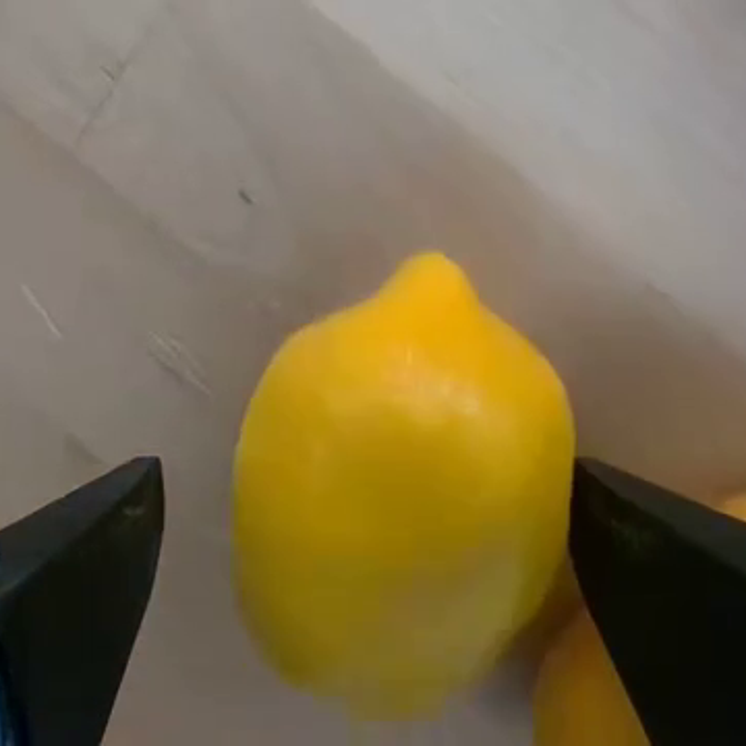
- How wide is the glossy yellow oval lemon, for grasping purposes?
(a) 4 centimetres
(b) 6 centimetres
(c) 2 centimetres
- (b)
